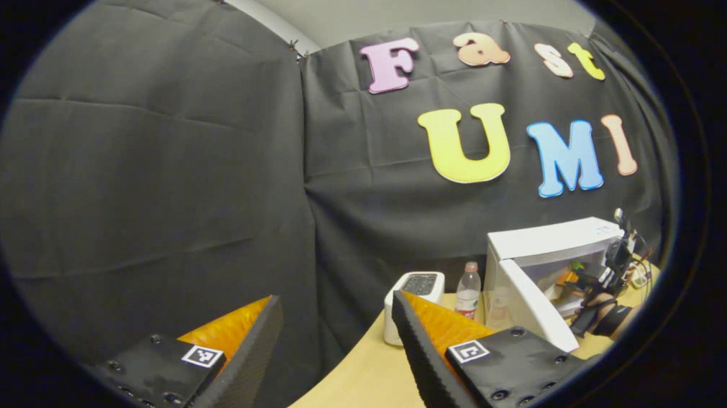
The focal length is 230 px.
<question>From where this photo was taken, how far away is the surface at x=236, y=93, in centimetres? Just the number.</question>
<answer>64.1</answer>
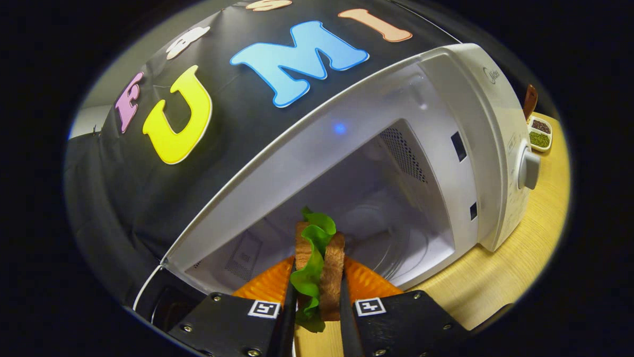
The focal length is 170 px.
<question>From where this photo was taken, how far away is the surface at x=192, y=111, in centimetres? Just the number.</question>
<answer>36.7</answer>
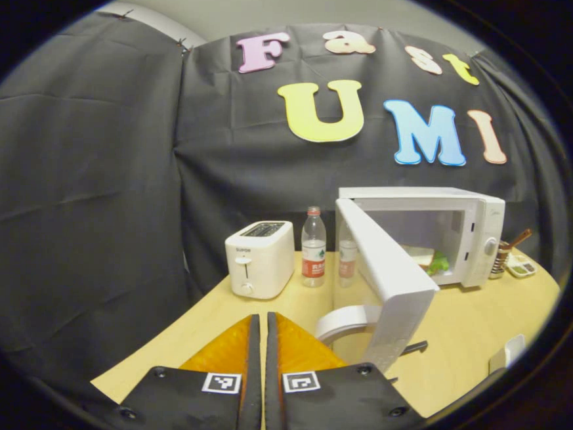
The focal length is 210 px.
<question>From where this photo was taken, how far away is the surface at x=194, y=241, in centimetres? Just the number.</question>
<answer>92.7</answer>
